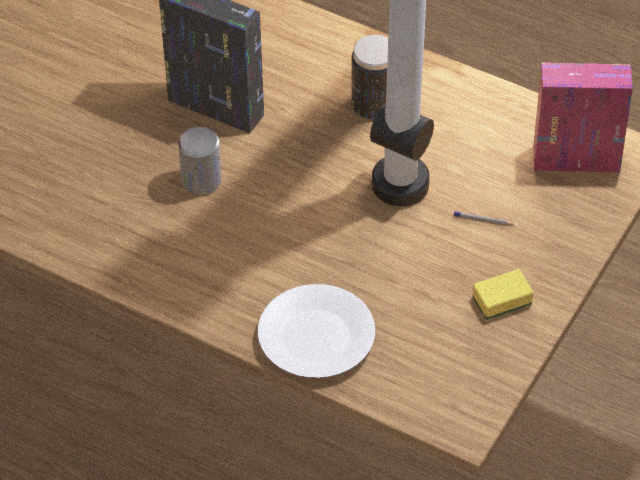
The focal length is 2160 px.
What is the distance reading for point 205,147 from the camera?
151.82 inches

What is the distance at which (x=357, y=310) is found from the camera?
3736 mm

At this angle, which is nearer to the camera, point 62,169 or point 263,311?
point 263,311

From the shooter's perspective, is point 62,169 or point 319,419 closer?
point 62,169

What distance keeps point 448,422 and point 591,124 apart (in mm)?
634

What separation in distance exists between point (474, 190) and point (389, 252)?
0.705 feet

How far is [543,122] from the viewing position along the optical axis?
3.861 meters

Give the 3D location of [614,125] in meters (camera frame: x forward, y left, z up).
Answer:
(3.860, -0.527, 0.205)

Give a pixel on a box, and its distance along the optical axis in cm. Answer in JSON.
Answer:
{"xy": [214, 59], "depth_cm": 392.1}

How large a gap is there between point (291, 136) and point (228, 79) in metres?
0.171

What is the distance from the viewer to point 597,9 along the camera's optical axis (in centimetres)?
548.1

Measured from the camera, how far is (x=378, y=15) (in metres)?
5.473

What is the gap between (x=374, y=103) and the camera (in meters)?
4.006

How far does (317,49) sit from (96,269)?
671mm

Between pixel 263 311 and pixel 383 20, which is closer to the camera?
pixel 263 311

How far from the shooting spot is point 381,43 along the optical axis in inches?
156.25

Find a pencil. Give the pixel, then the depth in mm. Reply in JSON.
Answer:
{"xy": [483, 218], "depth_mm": 3879}

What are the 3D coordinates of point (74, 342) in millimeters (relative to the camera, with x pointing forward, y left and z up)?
(4814, 548, -229)

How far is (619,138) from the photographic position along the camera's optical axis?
388.5cm
